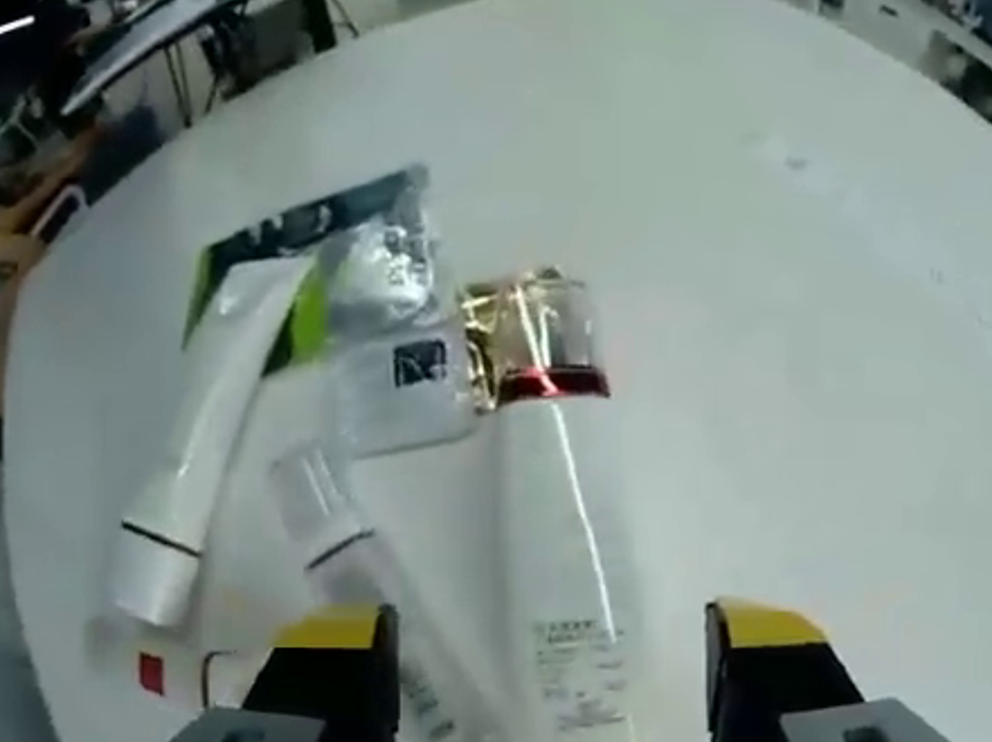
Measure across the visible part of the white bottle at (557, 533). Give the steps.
Physical size ≈ 3.5 cm
Endpoints: (500, 538), (626, 529)
Size in pixels = sqrt((626 - 500)^2 + (538 - 529)^2) = 126 px
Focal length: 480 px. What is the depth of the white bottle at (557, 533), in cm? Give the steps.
Depth = focal length * physical size / size in pixels = 480 * 3.5 / 126 = 13.3 cm
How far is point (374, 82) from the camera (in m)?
0.337
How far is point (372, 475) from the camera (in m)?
0.176
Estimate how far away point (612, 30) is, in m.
0.385
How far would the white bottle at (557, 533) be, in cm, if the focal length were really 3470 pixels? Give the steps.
Depth = focal length * physical size / size in pixels = 3470 * 3.5 / 126 = 96.4 cm
